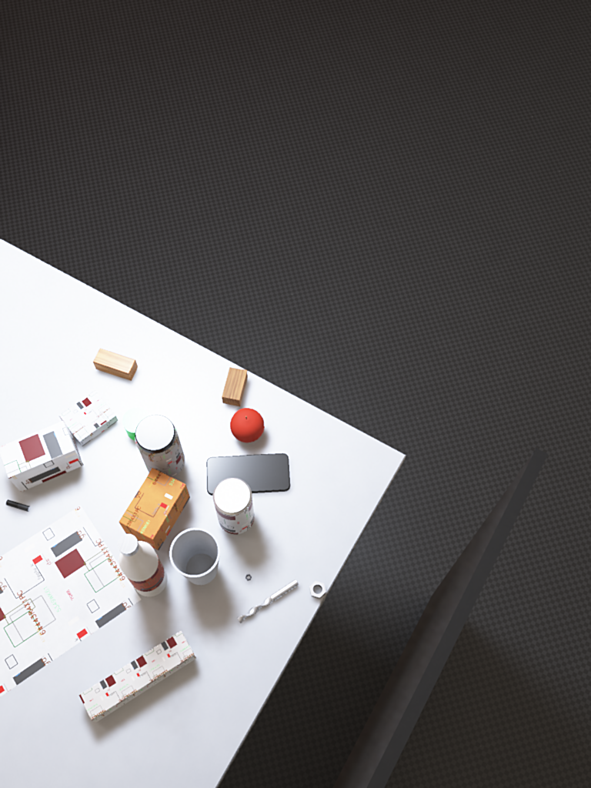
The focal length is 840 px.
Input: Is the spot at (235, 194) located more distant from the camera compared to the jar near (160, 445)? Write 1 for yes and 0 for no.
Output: 1
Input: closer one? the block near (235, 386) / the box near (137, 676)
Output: box
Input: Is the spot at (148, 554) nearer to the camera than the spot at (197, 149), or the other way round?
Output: spot at (148, 554)
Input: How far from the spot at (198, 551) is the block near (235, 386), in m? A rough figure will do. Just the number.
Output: 0.3
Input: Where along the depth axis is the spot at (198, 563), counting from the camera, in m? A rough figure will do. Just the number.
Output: 1.5
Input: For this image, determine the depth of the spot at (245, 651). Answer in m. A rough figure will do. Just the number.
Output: 1.4
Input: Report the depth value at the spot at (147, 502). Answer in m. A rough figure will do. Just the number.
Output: 1.5
